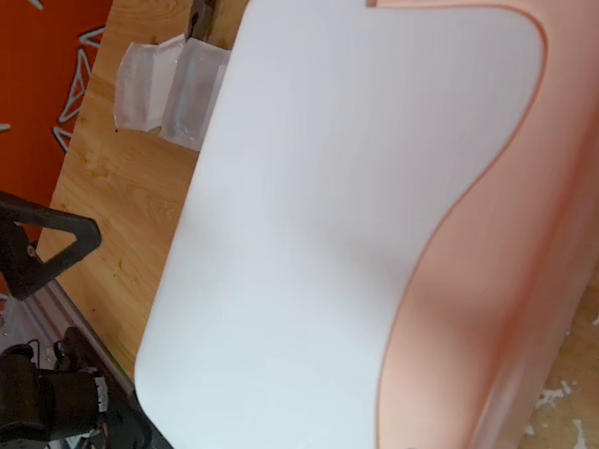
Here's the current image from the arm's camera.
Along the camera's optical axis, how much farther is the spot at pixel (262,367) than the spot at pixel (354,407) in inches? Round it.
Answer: 1 in
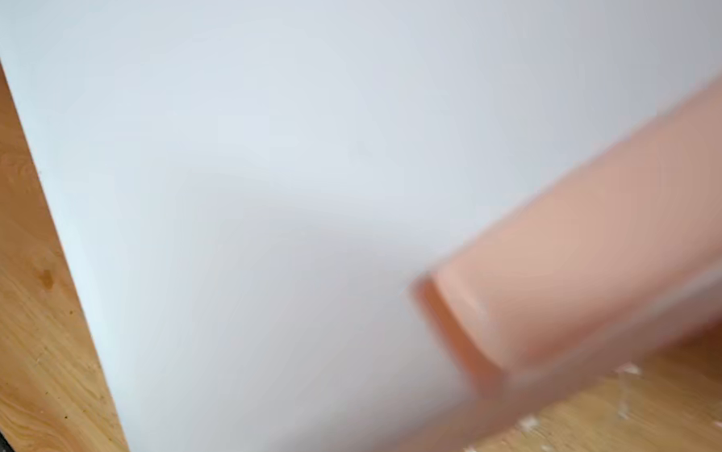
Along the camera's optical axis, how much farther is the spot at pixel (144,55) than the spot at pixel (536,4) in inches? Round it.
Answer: 1 in
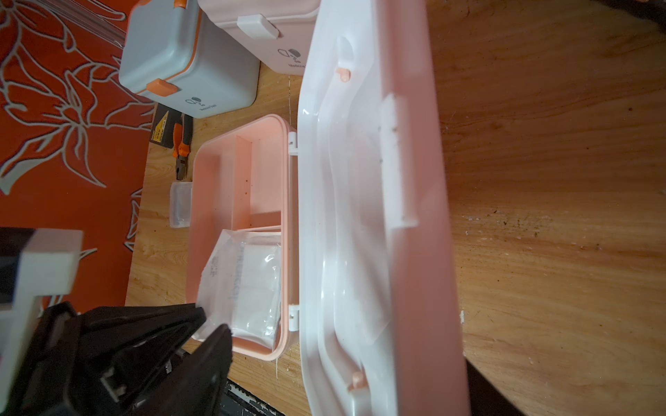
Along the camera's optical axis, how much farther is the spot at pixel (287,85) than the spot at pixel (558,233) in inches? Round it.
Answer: 8 in
